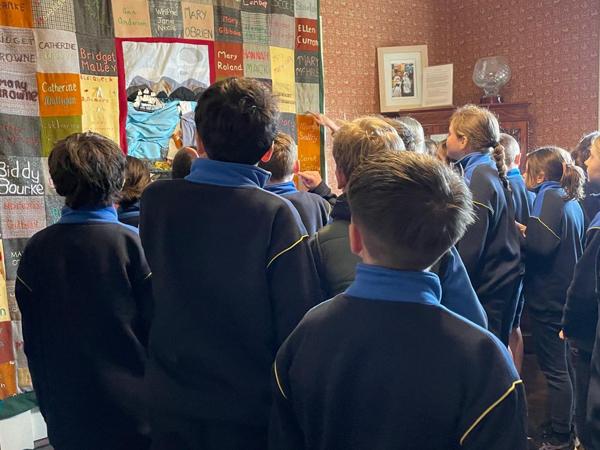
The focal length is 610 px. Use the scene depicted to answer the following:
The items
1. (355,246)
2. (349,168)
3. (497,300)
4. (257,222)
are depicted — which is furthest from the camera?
(497,300)

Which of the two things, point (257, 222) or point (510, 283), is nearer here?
point (257, 222)

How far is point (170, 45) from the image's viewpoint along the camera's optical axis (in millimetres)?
3368

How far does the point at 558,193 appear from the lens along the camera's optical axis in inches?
106

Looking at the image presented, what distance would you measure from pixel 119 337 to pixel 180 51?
2.22 meters

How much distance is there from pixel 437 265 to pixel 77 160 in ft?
3.05

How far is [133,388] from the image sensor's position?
1.60 metres

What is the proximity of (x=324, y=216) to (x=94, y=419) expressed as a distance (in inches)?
41.1

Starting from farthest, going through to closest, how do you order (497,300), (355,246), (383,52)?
(383,52)
(497,300)
(355,246)

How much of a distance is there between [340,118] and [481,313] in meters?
3.33

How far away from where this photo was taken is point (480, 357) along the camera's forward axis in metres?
0.89

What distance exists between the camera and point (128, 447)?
5.35 feet

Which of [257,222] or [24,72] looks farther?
[24,72]

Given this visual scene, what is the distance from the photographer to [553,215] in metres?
2.65

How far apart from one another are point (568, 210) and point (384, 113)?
2.28m

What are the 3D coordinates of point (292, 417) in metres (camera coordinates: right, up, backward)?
(-0.01, -0.33, -1.05)

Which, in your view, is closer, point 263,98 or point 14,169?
point 263,98

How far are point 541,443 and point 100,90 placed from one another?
8.79 feet

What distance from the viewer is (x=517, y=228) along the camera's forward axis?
2.59m

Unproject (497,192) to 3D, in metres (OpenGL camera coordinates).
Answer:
(0.79, 0.13, -2.42)

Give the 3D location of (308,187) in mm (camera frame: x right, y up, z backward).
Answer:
(40, 165, -2684)

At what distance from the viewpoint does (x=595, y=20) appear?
162 inches

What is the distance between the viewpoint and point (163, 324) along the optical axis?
1386mm
